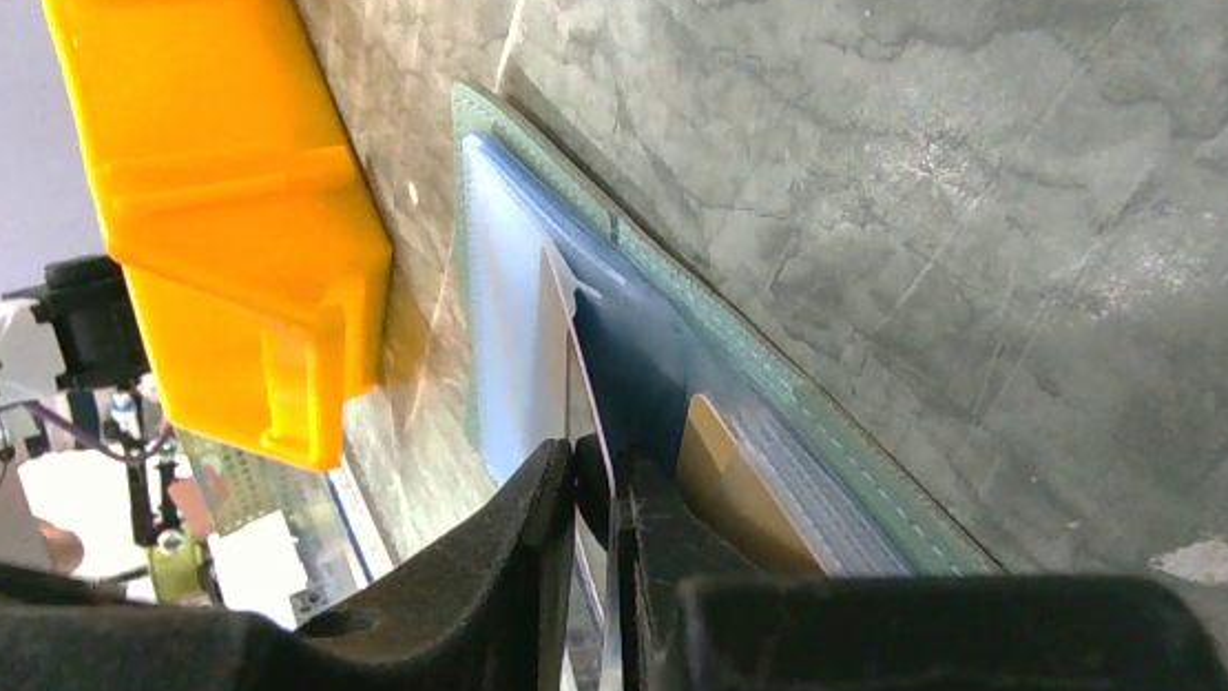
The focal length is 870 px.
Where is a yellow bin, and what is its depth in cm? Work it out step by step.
Position in the image: (242, 224)
Opposite edges: (101, 220), (344, 131)
Size in the image = √((344 - 101)² + (220 - 131)²) = 259 px
Real size ≈ 8.2 cm
Distance = focal length · real size / size in the image = 870 · 8.2 / 259 = 27.5 cm
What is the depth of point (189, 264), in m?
0.25
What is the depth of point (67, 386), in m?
0.58
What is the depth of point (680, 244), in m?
0.13
